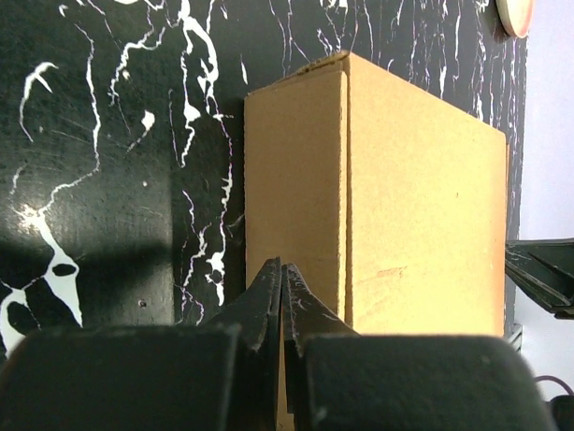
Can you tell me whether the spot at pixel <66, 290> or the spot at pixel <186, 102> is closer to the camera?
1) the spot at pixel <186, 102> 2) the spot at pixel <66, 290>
2)
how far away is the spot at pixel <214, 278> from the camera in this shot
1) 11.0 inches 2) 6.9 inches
2)
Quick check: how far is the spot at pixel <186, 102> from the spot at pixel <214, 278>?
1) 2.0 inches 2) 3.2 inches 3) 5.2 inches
2)
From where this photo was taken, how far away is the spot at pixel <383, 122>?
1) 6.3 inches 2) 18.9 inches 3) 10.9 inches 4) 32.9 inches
1)
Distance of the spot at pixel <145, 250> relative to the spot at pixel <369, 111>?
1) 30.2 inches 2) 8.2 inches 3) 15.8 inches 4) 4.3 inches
4)
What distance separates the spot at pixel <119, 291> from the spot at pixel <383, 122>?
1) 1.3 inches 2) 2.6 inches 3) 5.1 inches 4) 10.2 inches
3)
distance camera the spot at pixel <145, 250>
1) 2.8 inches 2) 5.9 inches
2)
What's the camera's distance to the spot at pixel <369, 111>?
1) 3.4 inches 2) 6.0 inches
2)
